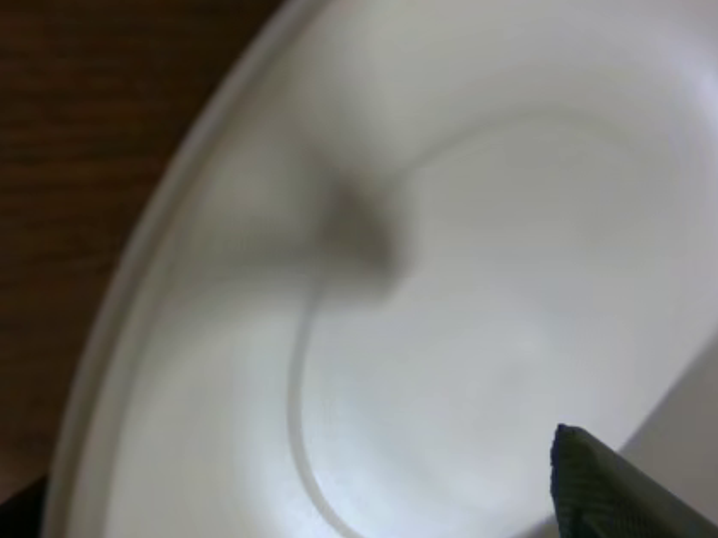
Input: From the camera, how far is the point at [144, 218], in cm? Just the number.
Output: 9.1
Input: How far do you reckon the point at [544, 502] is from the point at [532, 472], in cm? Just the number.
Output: 1.3
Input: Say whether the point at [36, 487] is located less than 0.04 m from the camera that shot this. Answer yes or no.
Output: no
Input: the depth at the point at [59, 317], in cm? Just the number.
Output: 9.0
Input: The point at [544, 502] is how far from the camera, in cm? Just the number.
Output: 15.8
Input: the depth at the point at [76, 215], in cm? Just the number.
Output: 8.7
